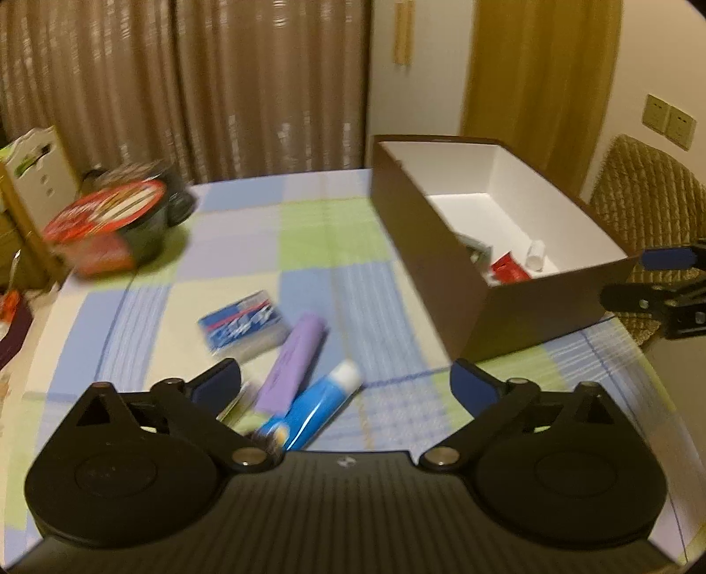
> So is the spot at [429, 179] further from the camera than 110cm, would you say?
No.
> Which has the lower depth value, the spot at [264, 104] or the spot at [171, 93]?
The spot at [171, 93].
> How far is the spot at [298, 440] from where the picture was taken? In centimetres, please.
About 24.5cm.
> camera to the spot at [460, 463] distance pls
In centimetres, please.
About 5.7cm.
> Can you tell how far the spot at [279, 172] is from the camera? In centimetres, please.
About 150.8cm.
